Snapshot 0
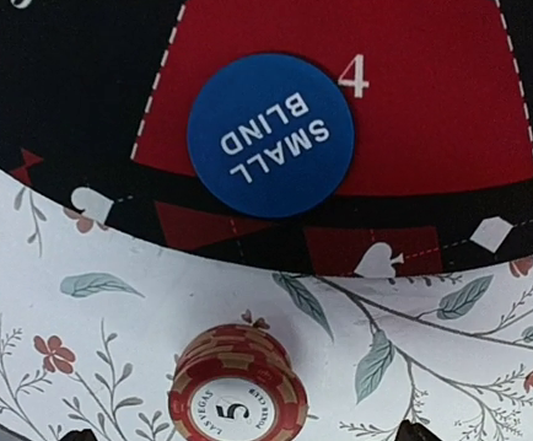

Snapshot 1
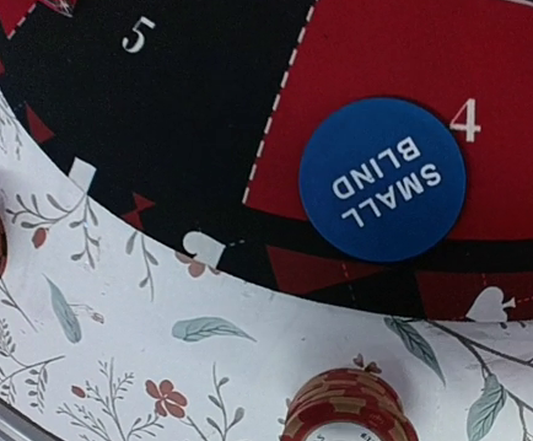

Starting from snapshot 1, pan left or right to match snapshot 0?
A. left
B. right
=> B
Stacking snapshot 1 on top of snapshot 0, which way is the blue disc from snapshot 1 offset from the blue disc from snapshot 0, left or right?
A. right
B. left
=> A
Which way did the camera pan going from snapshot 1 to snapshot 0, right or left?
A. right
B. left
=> A
